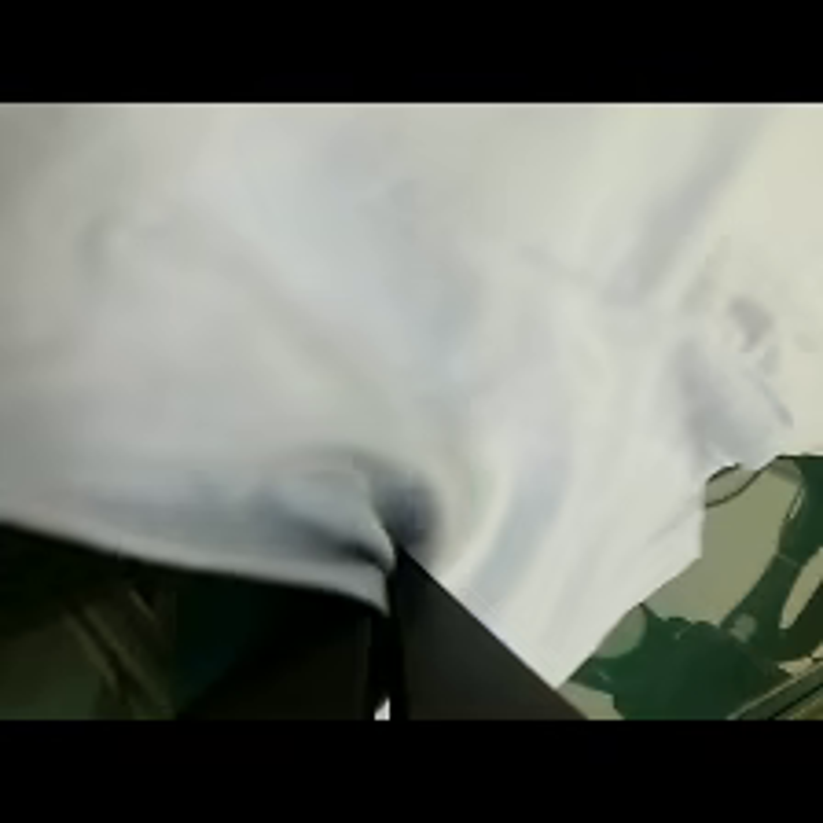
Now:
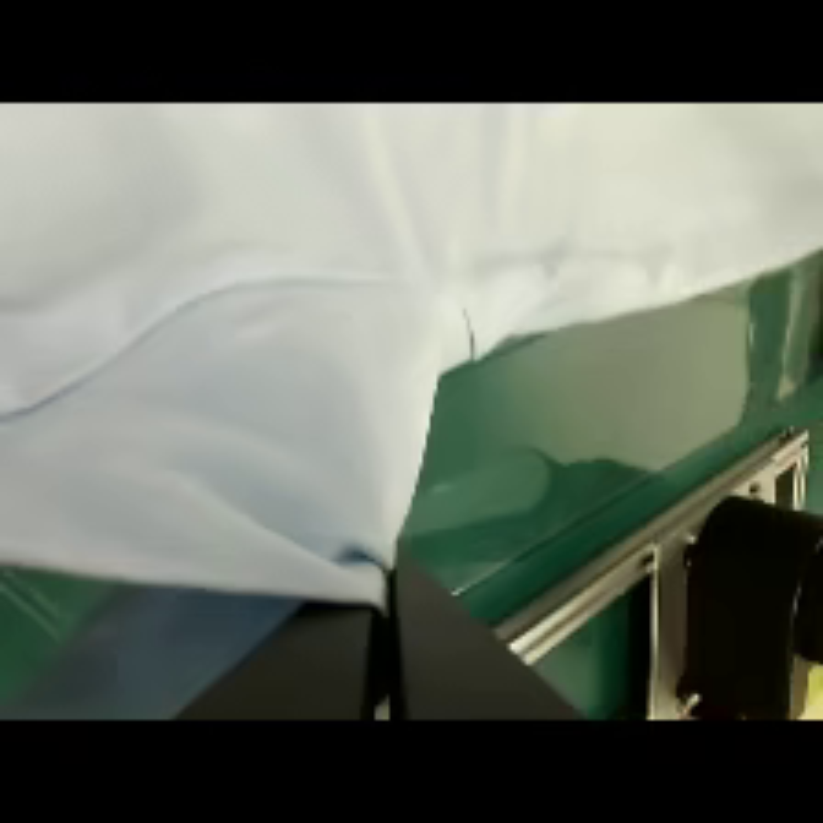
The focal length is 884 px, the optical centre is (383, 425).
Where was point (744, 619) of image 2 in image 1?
out of view
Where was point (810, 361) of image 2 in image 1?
out of view
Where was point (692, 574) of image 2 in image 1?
out of view
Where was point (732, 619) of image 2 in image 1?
out of view
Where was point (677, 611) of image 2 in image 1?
out of view
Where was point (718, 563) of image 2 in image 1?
out of view
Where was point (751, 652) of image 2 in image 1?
out of view
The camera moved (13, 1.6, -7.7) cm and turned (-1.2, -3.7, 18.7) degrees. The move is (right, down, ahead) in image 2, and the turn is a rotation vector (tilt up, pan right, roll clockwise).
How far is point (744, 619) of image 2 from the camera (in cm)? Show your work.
Same point in image 1: out of view, so can't triangulate
Estimated depth ≈ 60.3 cm
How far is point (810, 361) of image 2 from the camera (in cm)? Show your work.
Same point in image 1: out of view, so can't triangulate
Estimated depth ≈ 72.3 cm
